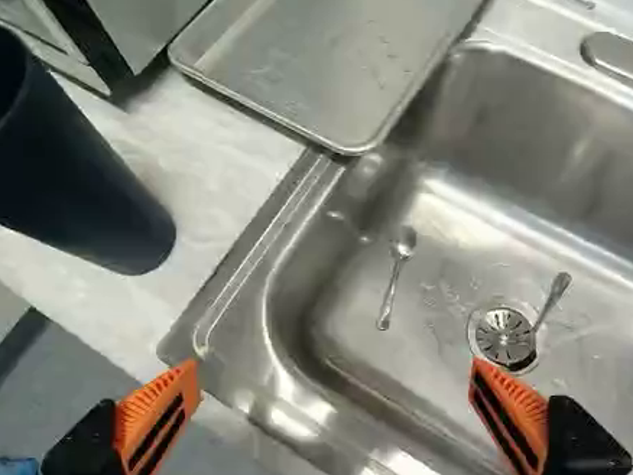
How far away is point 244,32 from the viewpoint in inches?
16.22

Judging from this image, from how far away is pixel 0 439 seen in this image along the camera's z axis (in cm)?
101.8

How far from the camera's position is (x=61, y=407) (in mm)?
1046

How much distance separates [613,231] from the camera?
1.474ft

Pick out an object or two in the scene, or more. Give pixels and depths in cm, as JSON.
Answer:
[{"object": "steel sink", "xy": [434, 114], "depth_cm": 45.3}, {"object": "drain", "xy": [505, 335], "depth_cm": 46.8}]

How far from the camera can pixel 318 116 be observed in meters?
0.357

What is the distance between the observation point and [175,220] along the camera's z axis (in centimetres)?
32.6

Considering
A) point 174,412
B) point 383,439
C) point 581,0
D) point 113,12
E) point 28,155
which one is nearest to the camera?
point 174,412

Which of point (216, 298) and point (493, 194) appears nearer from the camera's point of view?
point (216, 298)

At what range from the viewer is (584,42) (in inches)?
15.19

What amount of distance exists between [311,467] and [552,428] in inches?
7.42

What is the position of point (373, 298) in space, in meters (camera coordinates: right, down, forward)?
(0.084, 0.091, 0.498)

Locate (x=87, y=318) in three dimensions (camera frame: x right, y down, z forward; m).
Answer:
(-0.197, 0.070, 0.295)

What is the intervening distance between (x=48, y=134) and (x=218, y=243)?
0.152 m

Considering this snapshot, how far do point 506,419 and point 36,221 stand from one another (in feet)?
0.861

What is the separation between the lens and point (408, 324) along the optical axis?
1.585 feet

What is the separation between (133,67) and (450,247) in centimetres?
44.0

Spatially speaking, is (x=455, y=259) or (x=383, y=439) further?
(x=455, y=259)
